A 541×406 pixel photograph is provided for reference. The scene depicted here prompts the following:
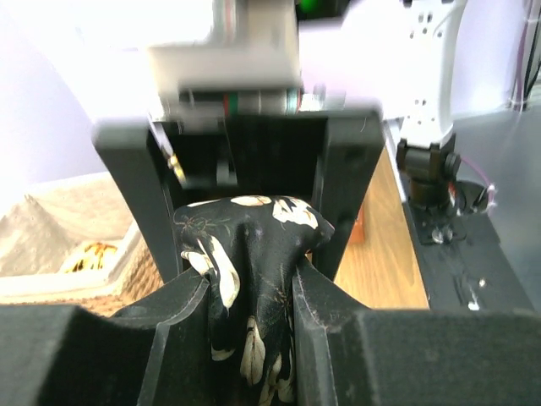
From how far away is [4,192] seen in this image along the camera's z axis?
656mm

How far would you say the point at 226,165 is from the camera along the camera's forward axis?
0.150m

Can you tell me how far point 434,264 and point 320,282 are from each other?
1.568ft

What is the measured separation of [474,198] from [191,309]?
2.043 feet

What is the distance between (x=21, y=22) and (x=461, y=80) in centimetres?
100.0

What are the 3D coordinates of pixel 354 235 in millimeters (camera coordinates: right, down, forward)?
(139, 49, 564)

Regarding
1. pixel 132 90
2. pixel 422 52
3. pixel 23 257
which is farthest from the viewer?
pixel 132 90

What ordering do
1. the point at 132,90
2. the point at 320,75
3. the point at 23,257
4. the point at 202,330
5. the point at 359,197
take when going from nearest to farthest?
the point at 202,330
the point at 359,197
the point at 23,257
the point at 320,75
the point at 132,90

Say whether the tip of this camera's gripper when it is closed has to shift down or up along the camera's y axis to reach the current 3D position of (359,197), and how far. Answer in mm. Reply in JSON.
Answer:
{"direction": "up", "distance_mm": 23}

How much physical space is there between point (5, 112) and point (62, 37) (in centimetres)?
22.4

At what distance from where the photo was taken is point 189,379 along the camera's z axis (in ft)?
0.223

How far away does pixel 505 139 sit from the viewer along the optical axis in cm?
66.3

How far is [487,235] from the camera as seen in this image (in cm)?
51.5

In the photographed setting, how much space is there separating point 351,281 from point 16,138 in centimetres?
73.8

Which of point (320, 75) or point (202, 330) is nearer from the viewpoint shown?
point (202, 330)

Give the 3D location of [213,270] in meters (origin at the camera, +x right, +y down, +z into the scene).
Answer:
(-0.017, 0.018, 0.096)

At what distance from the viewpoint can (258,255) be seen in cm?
10.0

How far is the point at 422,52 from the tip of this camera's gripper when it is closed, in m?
0.397

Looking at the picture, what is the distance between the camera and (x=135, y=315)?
7.0cm

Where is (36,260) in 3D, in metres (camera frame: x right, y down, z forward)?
(-0.491, 0.110, 0.681)

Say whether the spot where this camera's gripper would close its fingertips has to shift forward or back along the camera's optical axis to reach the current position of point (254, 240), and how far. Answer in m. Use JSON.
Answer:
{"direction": "back", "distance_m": 0.046}

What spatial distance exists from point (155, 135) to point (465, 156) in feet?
2.273

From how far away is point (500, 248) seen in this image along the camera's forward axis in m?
0.493

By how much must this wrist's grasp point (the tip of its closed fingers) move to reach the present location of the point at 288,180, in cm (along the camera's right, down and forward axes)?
(1.4, -3.1, 0.9)

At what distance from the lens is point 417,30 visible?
0.407 meters

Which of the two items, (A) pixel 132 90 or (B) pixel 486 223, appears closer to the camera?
(B) pixel 486 223

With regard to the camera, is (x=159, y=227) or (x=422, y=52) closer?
(x=159, y=227)
